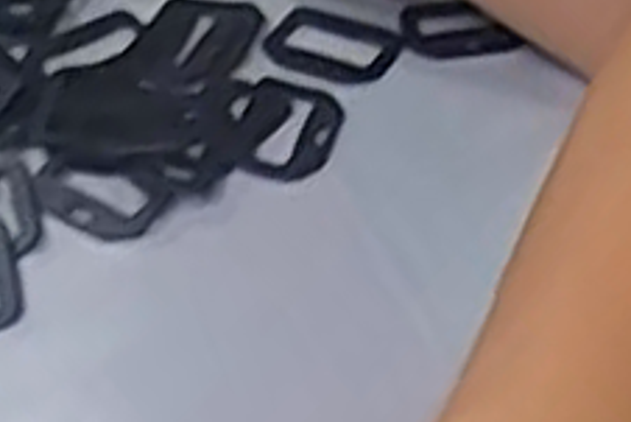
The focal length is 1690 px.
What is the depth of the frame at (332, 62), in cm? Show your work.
Opposite edges: (269, 32), (394, 63)
Actual size ≈ 6.1 cm
Size in the image = √((394 − 269)² + (63 − 32)²) = 129 px
Distance = focal length × actual size ÷ size in the image = 1690 × 6.1 ÷ 129 = 79.9 cm
